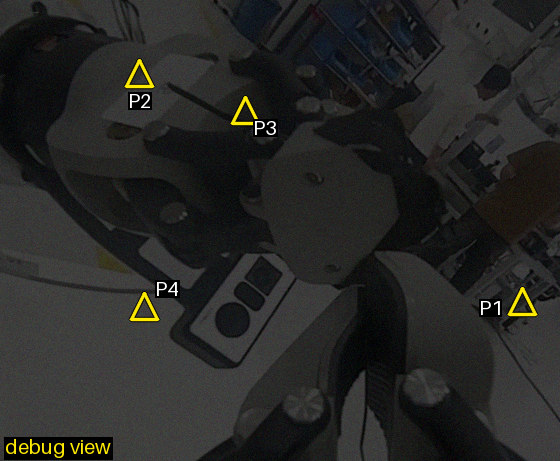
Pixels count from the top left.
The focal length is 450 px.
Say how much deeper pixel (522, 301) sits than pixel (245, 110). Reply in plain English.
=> Pixel (522, 301) sits 383.3 cm further back.
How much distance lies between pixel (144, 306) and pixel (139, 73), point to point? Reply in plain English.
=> Approximately 44.9 cm.
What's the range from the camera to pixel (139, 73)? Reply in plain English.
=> Depth: 16.9 cm.
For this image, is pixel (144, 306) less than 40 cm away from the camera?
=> no
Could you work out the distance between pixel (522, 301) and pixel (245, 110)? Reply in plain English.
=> My estimate is 460.5 cm.
